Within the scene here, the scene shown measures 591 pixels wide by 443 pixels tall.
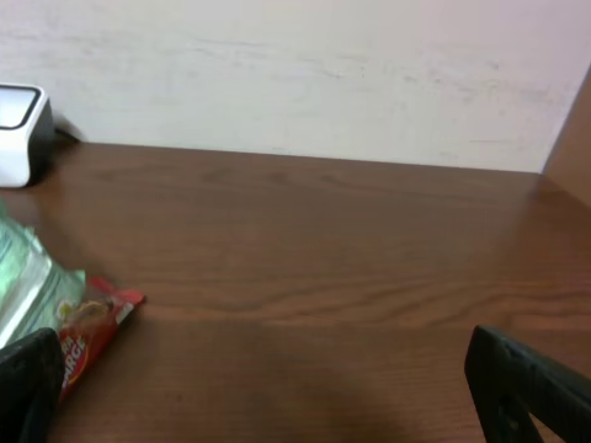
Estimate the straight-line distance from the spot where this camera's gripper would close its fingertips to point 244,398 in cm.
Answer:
18.2

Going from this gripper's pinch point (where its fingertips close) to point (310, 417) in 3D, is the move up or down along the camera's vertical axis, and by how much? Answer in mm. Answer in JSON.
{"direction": "down", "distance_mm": 89}

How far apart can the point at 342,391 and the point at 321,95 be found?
421 millimetres

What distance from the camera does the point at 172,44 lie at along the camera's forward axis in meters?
0.507

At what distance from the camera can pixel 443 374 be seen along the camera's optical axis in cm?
30.0

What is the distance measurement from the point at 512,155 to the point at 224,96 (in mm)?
468

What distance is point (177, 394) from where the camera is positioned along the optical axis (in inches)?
9.84

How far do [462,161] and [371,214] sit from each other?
0.264 m

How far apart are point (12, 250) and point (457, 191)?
0.554 m

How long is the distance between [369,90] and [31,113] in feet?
1.440

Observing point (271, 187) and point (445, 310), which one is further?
point (271, 187)

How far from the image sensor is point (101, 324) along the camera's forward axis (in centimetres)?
26.0

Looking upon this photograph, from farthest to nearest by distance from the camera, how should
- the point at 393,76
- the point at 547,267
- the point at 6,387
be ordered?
1. the point at 393,76
2. the point at 547,267
3. the point at 6,387

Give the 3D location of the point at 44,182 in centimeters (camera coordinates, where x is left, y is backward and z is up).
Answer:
(29.6, -44.5, 4.6)

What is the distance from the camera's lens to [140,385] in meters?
0.250

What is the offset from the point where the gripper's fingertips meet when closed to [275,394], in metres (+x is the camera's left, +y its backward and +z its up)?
(0.005, -0.168, -0.079)

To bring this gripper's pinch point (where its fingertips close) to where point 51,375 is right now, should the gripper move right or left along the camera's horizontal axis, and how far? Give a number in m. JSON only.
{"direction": "left", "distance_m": 0.045}

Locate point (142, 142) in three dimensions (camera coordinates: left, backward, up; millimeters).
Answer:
(225, -568, 117)

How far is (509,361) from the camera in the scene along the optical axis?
84 millimetres

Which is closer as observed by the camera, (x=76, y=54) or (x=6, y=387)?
(x=6, y=387)

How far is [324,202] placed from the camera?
50.1cm

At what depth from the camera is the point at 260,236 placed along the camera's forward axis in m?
0.417

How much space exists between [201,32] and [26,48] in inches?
8.90

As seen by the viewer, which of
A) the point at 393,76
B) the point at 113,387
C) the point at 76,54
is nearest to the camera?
the point at 113,387

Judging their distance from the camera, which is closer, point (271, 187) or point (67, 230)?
point (67, 230)

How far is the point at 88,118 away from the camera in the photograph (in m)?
0.537

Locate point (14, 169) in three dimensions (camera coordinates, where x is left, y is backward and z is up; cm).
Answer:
(30.8, -40.9, 5.8)
